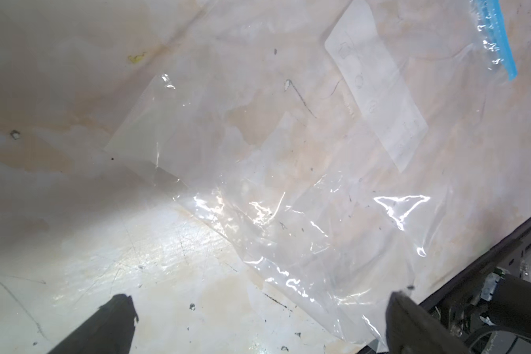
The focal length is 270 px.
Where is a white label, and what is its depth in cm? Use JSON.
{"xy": [354, 44], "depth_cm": 19.7}
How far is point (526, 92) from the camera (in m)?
0.351
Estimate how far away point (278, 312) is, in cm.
19.5
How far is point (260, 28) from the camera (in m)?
0.160
